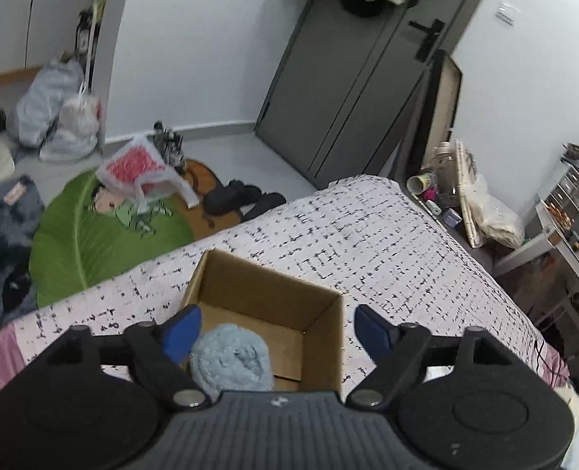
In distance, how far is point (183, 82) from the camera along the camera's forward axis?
1.129 m

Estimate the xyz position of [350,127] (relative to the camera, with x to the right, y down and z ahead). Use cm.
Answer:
(28.6, -49.9, 132.8)

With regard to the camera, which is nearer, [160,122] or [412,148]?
[412,148]

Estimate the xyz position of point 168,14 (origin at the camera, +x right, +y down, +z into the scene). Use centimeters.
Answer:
(-43.6, -81.7, 83.3)

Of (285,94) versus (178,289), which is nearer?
(178,289)

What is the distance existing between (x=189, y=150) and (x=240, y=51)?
0.533m

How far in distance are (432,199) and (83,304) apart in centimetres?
95.6

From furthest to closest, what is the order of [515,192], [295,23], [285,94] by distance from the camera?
[285,94]
[295,23]
[515,192]

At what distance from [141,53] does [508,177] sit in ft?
4.803

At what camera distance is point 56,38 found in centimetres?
111.1

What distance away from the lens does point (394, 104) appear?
1.158 meters

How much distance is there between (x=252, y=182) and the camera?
1367mm

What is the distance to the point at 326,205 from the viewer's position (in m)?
0.573

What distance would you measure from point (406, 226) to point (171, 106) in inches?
42.81

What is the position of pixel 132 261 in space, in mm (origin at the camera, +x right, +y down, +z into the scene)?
(-472, 79, 823)

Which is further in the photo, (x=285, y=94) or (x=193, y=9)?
(x=285, y=94)

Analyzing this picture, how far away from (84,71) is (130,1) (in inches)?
17.82

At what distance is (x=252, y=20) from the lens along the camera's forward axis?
1106mm

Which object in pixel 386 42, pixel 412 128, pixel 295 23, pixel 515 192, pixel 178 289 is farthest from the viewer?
pixel 295 23

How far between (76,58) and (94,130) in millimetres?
402

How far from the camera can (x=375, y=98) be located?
1203mm

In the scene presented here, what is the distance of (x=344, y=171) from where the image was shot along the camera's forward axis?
142.3 centimetres

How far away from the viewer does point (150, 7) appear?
76.1 cm
